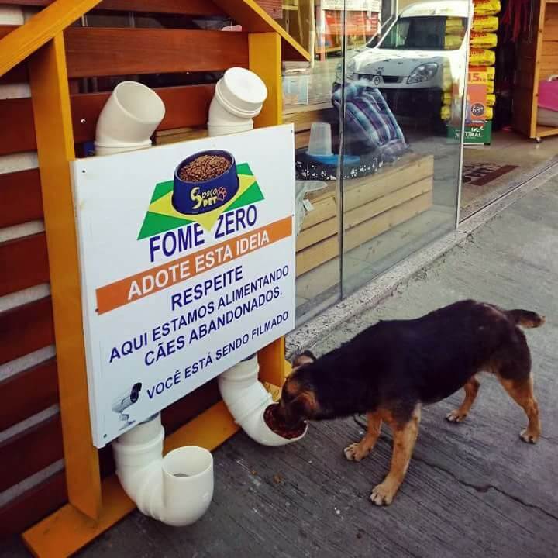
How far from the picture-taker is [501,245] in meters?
5.84

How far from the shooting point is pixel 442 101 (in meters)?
5.72

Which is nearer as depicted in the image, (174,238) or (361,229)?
(174,238)

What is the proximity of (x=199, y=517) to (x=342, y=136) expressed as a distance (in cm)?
276

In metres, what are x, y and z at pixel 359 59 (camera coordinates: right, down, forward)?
(0.55, -1.49, 4.62)

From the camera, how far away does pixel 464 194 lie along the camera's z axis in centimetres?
741

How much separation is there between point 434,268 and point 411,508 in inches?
112

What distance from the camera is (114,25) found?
259cm

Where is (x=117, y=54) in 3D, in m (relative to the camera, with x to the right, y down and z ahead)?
(-0.58, -0.80, 2.43)

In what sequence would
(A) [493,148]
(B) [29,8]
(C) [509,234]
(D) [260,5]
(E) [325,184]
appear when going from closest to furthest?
(B) [29,8], (D) [260,5], (E) [325,184], (C) [509,234], (A) [493,148]

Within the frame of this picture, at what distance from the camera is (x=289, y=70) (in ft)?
13.6

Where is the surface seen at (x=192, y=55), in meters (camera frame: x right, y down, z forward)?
(-0.35, -0.90, 2.75)

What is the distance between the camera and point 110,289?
2.30 meters

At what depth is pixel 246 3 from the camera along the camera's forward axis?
8.91 feet

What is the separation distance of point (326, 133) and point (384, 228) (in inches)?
44.2

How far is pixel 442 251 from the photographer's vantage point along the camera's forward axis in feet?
18.4

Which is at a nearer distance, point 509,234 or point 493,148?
point 509,234

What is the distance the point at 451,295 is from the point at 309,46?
1976 mm

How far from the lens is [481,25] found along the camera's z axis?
10.0 meters

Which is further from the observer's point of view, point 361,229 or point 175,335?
point 361,229

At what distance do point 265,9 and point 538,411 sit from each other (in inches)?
90.7

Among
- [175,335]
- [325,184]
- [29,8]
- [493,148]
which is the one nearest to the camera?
[29,8]

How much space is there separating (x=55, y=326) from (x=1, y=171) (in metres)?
0.58
